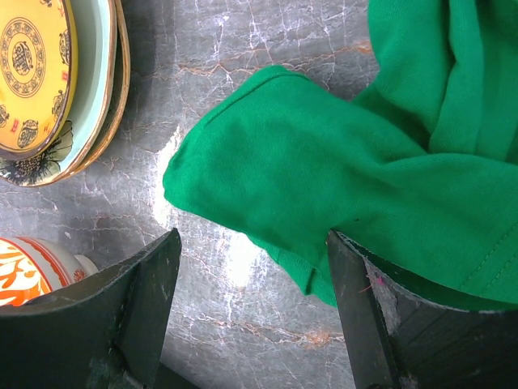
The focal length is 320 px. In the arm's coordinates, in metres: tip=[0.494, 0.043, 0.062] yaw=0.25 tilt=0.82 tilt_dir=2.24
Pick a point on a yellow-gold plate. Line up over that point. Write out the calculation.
Yellow-gold plate: at (38, 38)
Going straight down, the gripper lands at: (253, 239)
Gap right in the picture ≈ -0.173 m
Gap up in the picture ≈ 0.122 m
Picture right, in the arm's axes = (cos(yaw), sin(yaw)) = (cos(0.25), sin(0.25)) = (0.969, 0.247)
Picture up, in the arm's axes = (-sin(yaw), cos(yaw)) = (-0.247, 0.969)
Move = gap right * picture right + gap up * picture up = -0.173 * (0.969, 0.247) + 0.122 * (-0.247, 0.969) = (-0.198, 0.075) m
New position = tip + move = (0.494, 0.043) + (-0.198, 0.075) = (0.296, 0.118) m
Distance to move = sqrt((-0.198)^2 + 0.075^2) = 0.212 m
Lined up before the move (within 0.02 m)? 0.212 >= 0.02, so no
